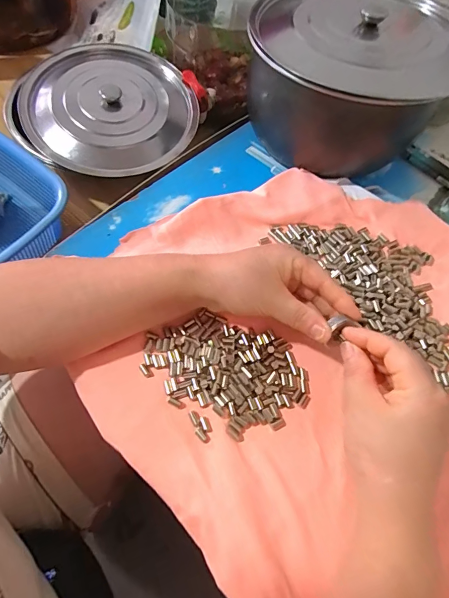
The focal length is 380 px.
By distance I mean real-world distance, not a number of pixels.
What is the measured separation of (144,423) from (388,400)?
178 mm

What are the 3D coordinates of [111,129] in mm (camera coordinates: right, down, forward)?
(-138, -208, 439)

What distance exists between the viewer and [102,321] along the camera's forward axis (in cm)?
29.8

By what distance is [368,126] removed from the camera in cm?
38.7

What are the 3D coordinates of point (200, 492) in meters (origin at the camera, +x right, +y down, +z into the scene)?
(-0.019, 0.139, 0.298)

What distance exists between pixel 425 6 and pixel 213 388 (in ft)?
1.440

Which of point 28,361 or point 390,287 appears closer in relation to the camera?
point 28,361

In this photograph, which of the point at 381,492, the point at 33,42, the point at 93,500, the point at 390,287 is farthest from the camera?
the point at 33,42

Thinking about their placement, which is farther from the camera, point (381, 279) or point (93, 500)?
point (93, 500)

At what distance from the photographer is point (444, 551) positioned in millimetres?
304

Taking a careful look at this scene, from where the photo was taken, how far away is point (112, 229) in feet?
1.299

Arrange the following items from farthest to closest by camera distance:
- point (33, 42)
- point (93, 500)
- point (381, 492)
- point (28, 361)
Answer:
point (33, 42) > point (93, 500) > point (28, 361) > point (381, 492)

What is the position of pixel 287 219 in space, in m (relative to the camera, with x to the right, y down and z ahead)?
(0.066, -0.088, 0.414)

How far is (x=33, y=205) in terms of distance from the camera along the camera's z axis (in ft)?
1.570

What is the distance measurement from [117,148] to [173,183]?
85mm

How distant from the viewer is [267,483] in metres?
0.307

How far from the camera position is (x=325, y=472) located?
0.318m

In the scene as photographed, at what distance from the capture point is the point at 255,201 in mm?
416

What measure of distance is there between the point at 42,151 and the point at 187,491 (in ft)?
1.267

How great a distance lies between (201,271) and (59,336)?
121 mm

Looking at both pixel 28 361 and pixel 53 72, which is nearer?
pixel 28 361

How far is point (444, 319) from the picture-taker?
389mm

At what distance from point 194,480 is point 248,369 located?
0.092 metres
